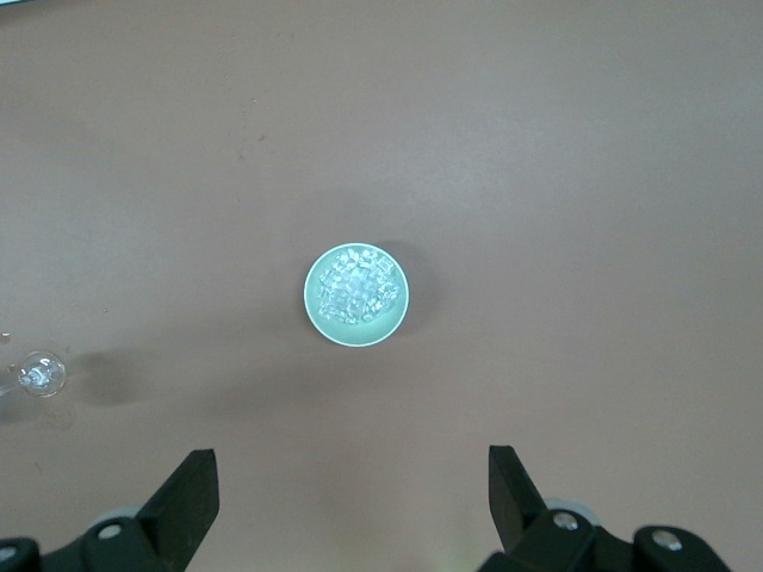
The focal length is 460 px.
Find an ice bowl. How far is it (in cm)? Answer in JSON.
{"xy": [359, 296], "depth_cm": 61.9}
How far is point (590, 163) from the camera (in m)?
0.609
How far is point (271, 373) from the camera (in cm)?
66.0
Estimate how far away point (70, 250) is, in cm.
64.6
